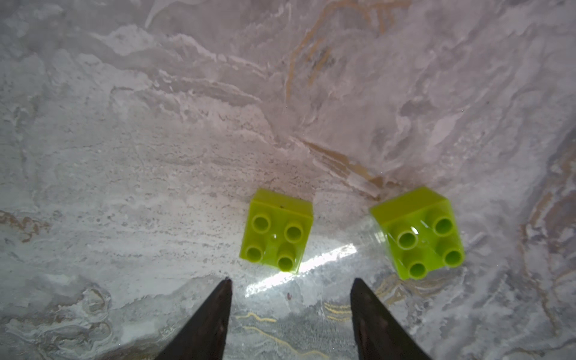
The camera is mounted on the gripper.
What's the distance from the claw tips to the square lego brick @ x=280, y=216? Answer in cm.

3.3cm.

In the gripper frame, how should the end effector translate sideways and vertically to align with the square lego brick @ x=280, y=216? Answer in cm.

Left by 0.4cm; up by 2.7cm.

